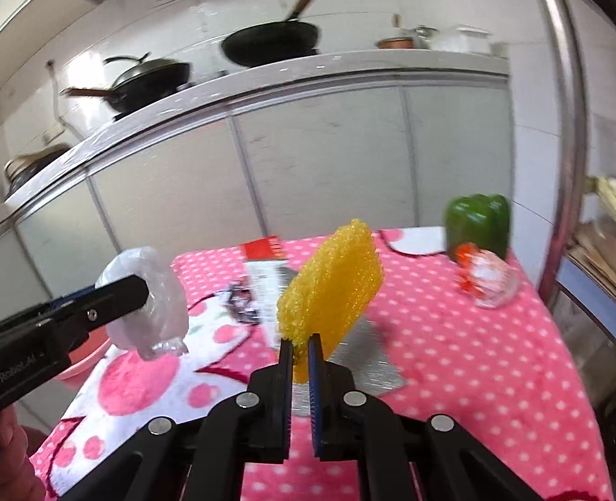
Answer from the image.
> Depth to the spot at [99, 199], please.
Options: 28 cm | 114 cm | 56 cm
56 cm
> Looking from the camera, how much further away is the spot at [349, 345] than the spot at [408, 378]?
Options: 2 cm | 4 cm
4 cm
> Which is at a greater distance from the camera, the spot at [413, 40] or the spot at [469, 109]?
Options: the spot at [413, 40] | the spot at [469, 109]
the spot at [413, 40]
